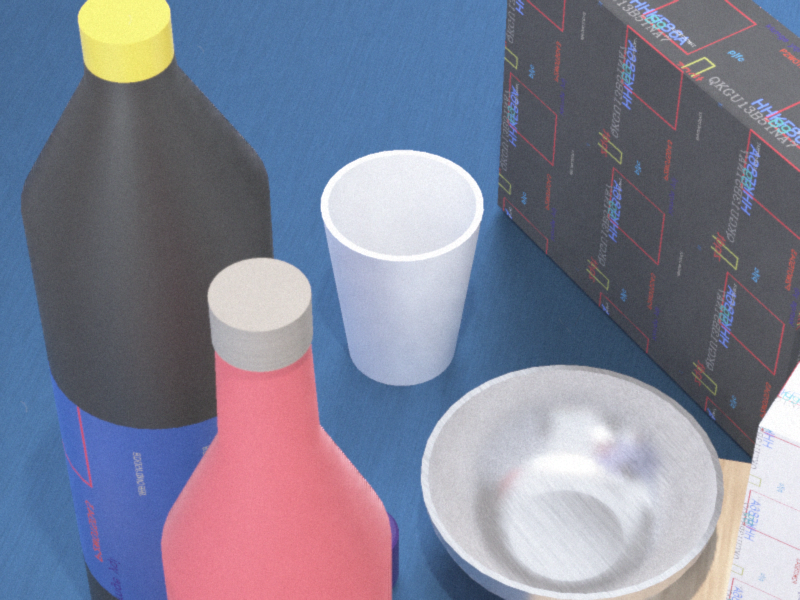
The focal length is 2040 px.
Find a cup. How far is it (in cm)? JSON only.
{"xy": [402, 292], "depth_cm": 91.3}
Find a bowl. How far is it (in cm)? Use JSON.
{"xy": [571, 485], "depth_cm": 92.0}
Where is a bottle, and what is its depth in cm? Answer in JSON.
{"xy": [136, 281], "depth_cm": 69.2}
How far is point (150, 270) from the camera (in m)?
0.691
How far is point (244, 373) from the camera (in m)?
0.595
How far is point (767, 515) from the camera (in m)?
0.734
